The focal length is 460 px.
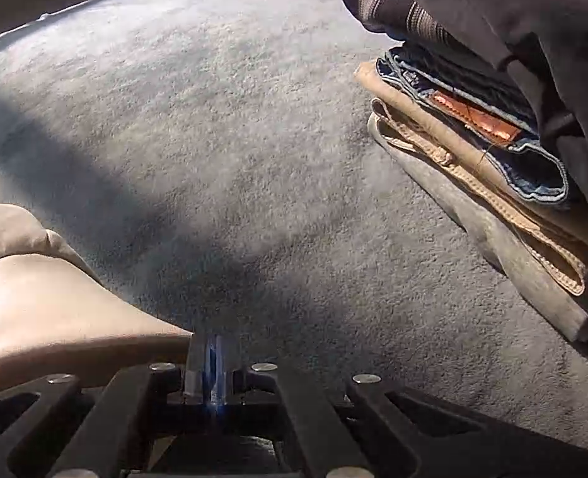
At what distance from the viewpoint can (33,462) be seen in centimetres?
6.0

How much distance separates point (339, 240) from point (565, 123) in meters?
0.164

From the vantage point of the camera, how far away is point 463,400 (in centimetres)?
21.7

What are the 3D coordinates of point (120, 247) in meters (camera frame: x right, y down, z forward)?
(-0.114, 0.006, 0.297)

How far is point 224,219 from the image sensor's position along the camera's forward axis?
310 mm

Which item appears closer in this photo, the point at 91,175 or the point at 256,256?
the point at 256,256

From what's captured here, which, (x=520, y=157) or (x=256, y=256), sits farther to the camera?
(x=256, y=256)

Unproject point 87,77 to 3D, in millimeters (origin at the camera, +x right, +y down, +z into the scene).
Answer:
(-228, -184, 476)

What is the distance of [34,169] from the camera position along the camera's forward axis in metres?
0.368

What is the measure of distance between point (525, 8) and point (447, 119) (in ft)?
0.382

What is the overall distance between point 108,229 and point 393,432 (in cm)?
28.0

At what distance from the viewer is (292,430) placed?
0.074 meters

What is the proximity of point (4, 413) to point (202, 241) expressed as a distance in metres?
0.229

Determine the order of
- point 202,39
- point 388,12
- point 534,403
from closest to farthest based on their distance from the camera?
point 534,403 → point 388,12 → point 202,39

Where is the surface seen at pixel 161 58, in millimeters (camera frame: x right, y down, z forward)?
(-145, -205, 492)

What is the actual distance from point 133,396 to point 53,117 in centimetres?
43.3

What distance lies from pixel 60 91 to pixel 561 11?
49.0cm

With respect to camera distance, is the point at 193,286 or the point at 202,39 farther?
the point at 202,39

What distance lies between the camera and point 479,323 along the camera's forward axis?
24.7cm

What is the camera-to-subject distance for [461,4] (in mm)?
195

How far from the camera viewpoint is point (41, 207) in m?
0.331

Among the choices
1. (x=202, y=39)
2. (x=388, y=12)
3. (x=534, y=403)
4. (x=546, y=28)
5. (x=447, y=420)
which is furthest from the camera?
(x=202, y=39)

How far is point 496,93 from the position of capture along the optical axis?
0.759ft
